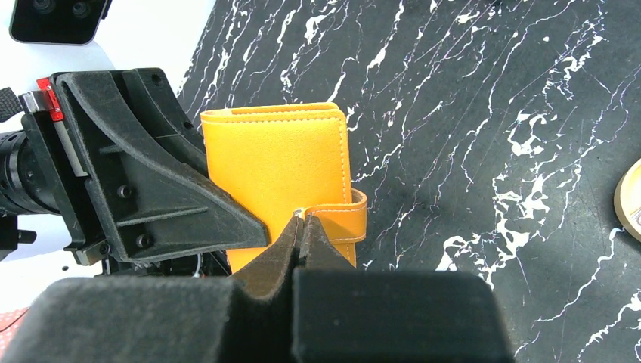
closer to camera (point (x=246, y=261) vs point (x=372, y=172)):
Point (x=246, y=261)
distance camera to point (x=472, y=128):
33 cm
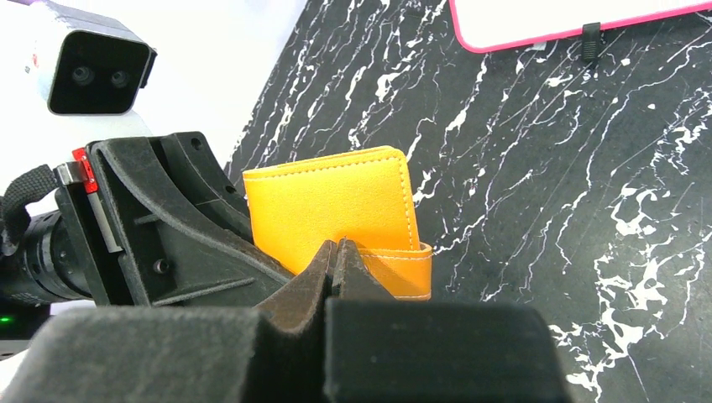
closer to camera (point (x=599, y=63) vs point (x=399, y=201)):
Point (x=399, y=201)
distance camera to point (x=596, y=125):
32 cm
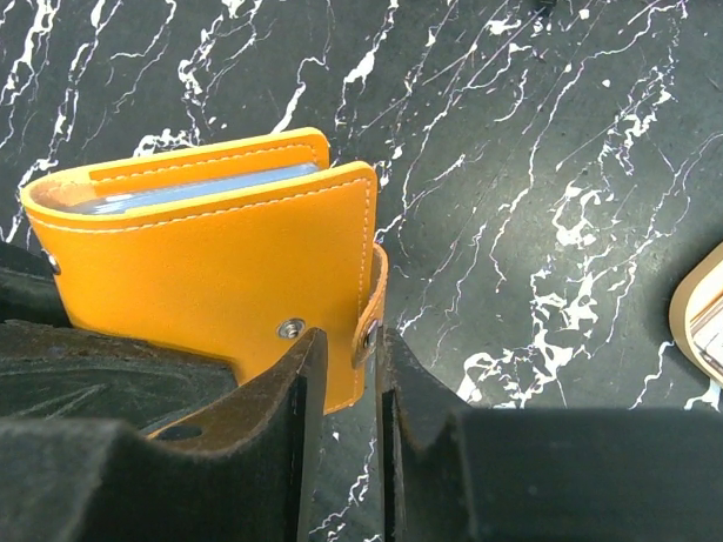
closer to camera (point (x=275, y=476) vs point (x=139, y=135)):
Point (x=275, y=476)
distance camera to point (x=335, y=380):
17 cm
